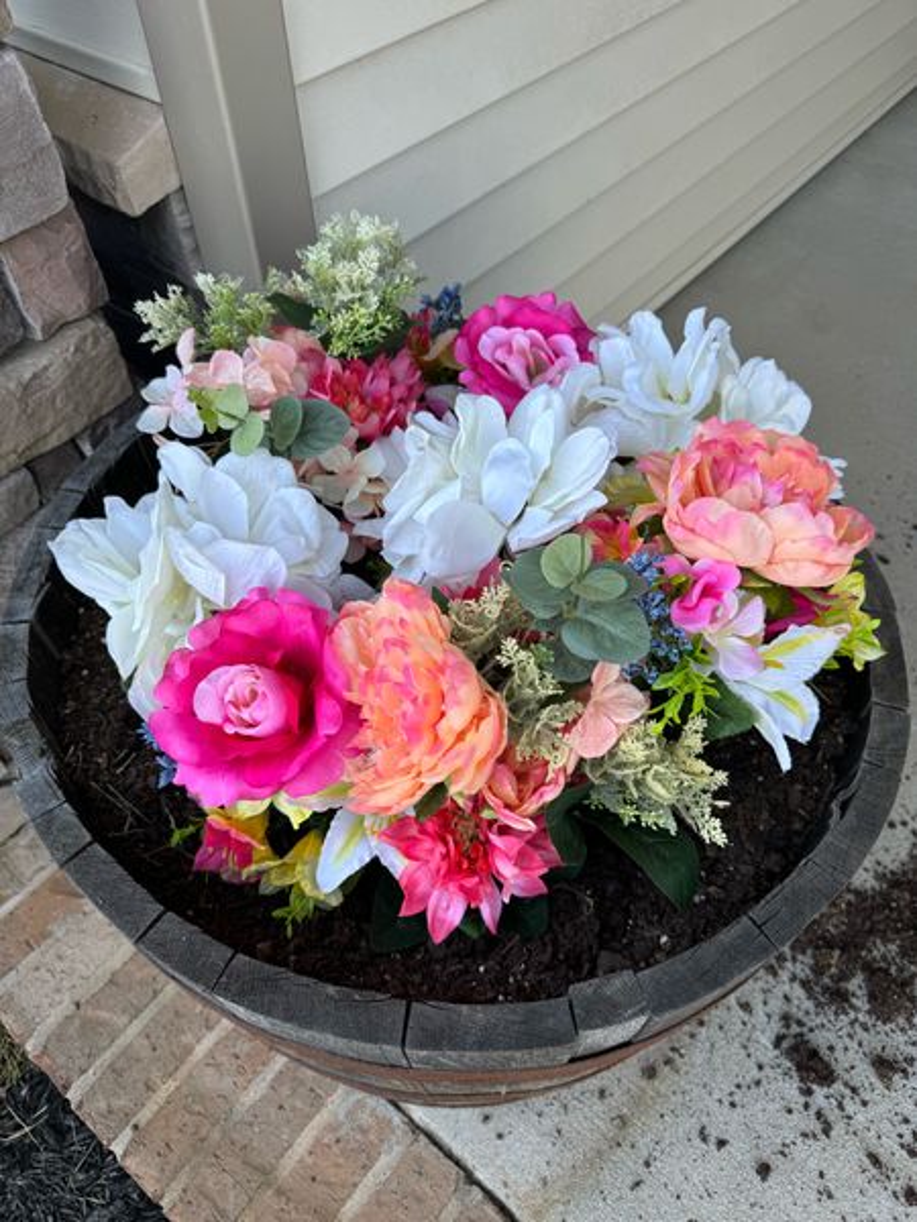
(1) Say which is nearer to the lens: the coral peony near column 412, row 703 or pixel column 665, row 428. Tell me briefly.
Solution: The nearer one is the coral peony near column 412, row 703.
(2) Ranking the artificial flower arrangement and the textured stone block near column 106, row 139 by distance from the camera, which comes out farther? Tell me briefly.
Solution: I'd go with the textured stone block.
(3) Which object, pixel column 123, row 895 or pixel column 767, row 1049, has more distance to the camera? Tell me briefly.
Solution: Pixel column 767, row 1049, I'd say.
